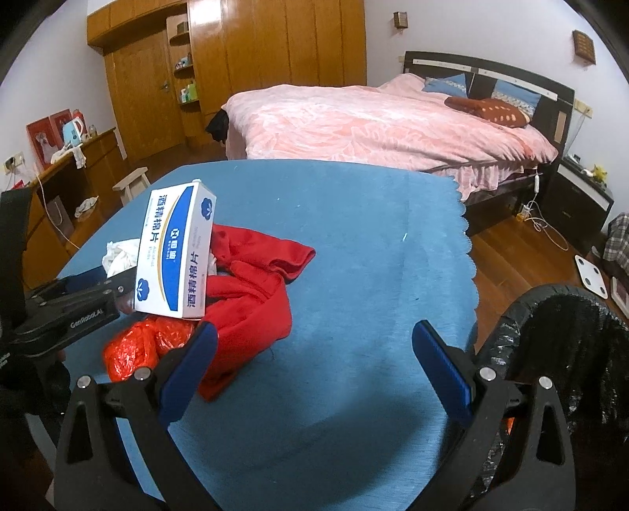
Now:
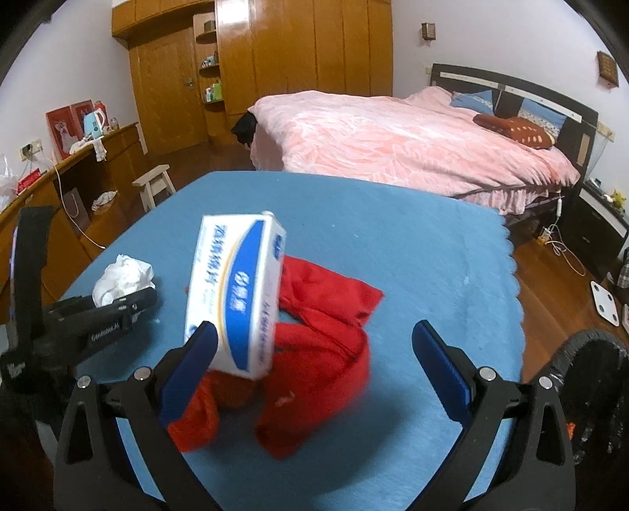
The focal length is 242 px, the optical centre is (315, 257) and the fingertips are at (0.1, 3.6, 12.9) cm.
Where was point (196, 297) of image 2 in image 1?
[143, 254]
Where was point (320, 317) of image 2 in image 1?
[245, 267]
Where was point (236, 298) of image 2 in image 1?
[170, 250]
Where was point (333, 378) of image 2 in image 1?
[249, 317]
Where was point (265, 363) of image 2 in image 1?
[194, 305]
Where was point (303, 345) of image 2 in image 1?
[230, 292]
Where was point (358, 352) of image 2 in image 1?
[273, 293]
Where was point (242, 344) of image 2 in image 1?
[174, 288]
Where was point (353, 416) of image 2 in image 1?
[277, 360]
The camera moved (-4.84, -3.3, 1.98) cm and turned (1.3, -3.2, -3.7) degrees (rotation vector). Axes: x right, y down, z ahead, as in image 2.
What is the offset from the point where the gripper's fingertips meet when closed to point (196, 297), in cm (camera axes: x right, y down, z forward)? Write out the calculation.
In image 1: (143, 254)
Lens distortion: too large to triangulate
Estimated depth ≈ 14.4 cm
Right of the camera ≈ -7.8 cm
Down from the camera ≈ 2.6 cm
From the fingertips = (right, down, depth) - fingertips = (-7.8, 2.6, 14.4) - (0.1, 3.6, 12.9) = (-7.9, -1.0, 1.5) cm
Between the fingers? no
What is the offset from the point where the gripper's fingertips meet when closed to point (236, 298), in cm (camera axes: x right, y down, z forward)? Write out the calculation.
In image 1: (170, 250)
Lens distortion: too large to triangulate
Estimated depth ≈ 13.9 cm
Right of the camera ≈ -4.8 cm
Down from the camera ≈ 2.4 cm
From the fingertips = (right, down, depth) - fingertips = (-4.8, 2.4, 13.9) - (0.1, 3.6, 12.9) = (-4.9, -1.2, 1.0) cm
Between the fingers? maybe
